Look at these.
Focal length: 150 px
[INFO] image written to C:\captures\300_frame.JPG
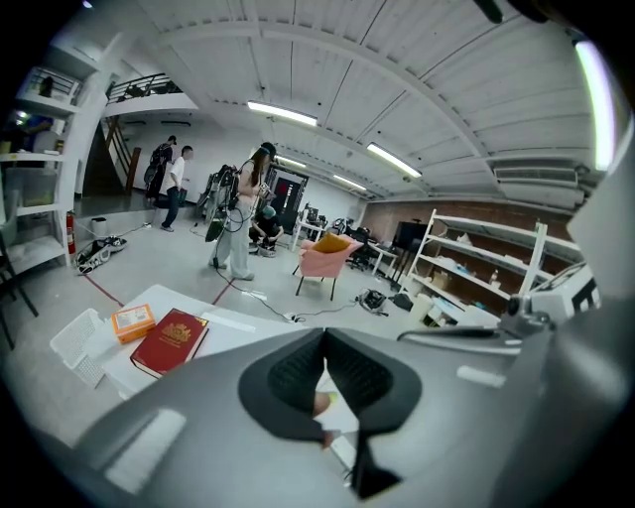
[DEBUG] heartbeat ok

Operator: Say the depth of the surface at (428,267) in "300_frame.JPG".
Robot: Around 2.93 meters
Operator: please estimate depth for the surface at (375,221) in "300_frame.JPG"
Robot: Around 5.63 meters
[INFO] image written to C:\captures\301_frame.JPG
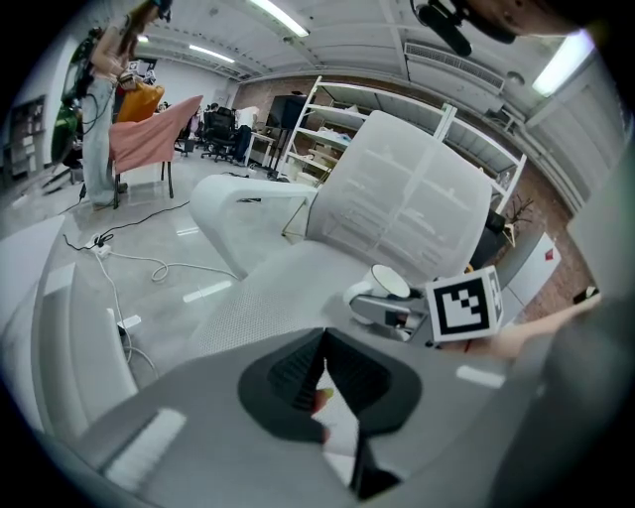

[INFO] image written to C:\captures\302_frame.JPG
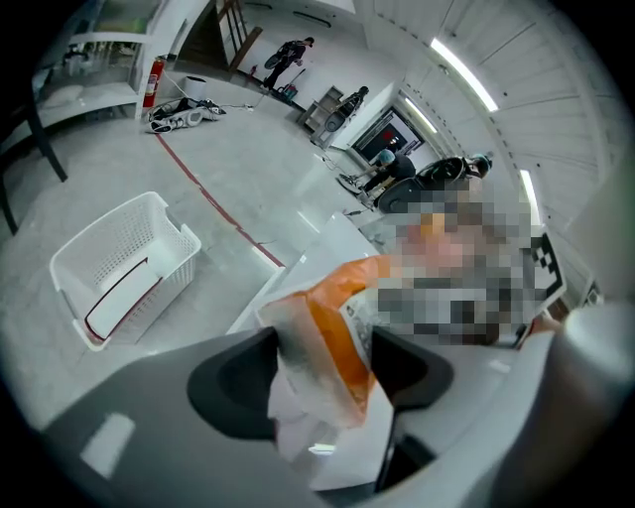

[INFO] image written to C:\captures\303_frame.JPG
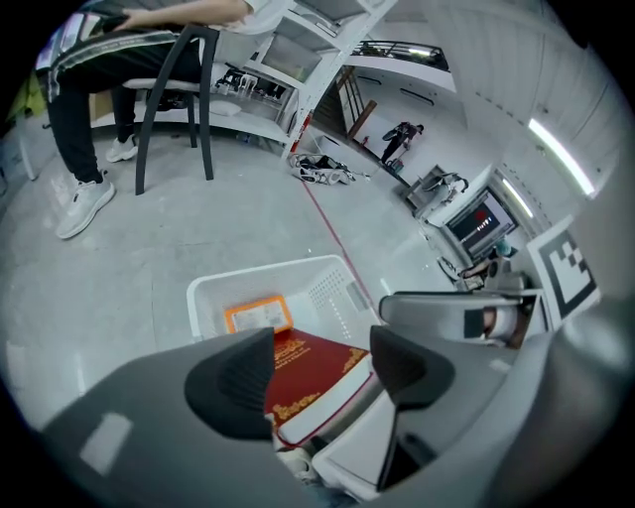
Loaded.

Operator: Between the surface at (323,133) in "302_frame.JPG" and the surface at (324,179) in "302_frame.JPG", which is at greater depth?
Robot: The surface at (323,133) in "302_frame.JPG"
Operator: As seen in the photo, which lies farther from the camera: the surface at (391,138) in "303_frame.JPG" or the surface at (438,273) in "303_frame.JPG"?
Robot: The surface at (391,138) in "303_frame.JPG"
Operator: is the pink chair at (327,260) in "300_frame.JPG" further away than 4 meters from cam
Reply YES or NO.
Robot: NO
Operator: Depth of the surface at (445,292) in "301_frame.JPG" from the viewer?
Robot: Around 0.13 meters
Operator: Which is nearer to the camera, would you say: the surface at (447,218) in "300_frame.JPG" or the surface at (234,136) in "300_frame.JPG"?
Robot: The surface at (447,218) in "300_frame.JPG"
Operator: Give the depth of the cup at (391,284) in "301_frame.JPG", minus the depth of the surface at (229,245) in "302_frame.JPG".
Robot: -0.35 meters
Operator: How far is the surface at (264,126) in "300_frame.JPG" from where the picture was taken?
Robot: Around 3.04 meters
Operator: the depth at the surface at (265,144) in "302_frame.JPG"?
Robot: Around 1.27 meters
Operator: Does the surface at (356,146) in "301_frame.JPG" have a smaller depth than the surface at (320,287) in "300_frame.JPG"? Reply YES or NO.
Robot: YES
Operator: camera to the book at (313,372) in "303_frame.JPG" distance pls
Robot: Around 0.19 meters
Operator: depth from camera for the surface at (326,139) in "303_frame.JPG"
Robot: Around 1.57 meters
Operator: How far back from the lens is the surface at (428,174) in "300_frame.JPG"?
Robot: Around 2.81 meters
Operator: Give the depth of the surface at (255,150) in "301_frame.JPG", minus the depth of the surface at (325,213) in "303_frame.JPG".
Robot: 2.26 meters
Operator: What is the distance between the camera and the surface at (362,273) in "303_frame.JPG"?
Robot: Around 0.76 meters
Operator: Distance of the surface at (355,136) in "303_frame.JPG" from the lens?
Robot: Around 4.45 meters
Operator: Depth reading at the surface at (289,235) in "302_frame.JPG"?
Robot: Around 0.85 meters
